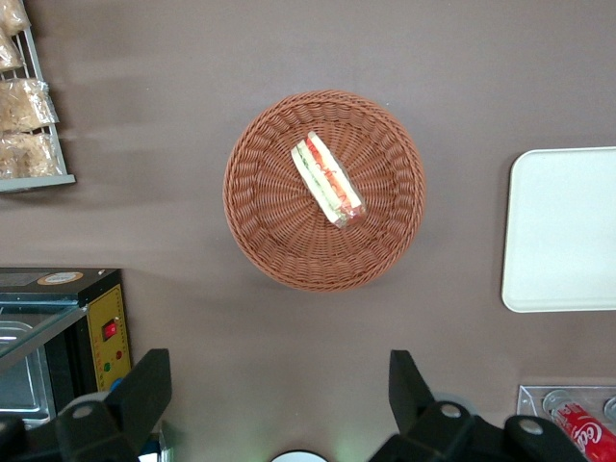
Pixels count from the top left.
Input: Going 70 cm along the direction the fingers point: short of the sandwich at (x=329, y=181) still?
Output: no
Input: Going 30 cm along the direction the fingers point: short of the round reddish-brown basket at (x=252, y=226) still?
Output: yes
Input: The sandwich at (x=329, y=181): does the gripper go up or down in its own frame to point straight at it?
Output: up
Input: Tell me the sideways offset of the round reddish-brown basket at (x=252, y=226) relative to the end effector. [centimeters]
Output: 7.6 cm left
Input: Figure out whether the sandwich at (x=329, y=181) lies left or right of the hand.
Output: right
